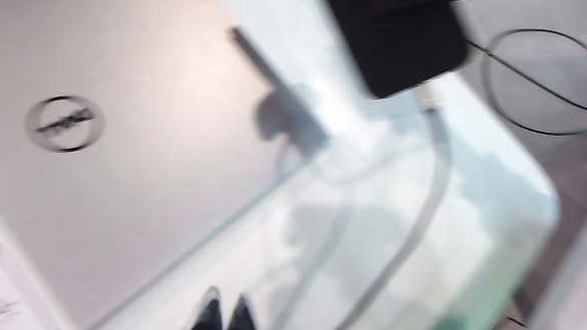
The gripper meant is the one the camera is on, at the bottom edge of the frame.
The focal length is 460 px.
Please say if the laptop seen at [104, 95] is on the left or right of the tool. left
How far should the end effector advance along its axis to be level with the laptop in meters? approximately 0.223 meters
